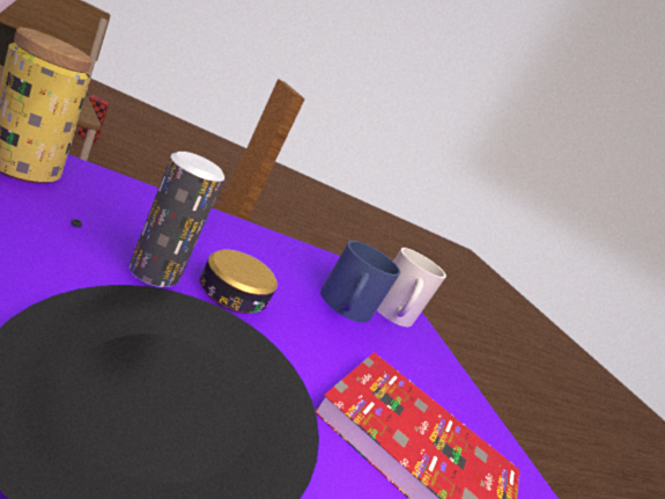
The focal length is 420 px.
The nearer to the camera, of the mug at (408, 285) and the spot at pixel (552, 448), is the mug at (408, 285).
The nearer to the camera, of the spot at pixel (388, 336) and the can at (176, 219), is the can at (176, 219).
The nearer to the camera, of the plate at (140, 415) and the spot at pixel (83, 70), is the plate at (140, 415).
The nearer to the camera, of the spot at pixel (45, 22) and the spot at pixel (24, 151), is the spot at pixel (24, 151).
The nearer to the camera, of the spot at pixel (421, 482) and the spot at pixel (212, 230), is the spot at pixel (421, 482).
